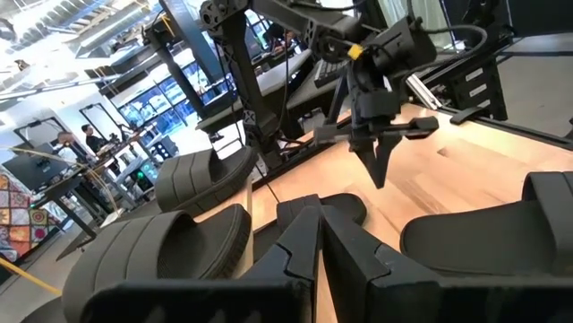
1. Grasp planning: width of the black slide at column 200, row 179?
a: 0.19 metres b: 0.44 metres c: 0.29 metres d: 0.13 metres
d
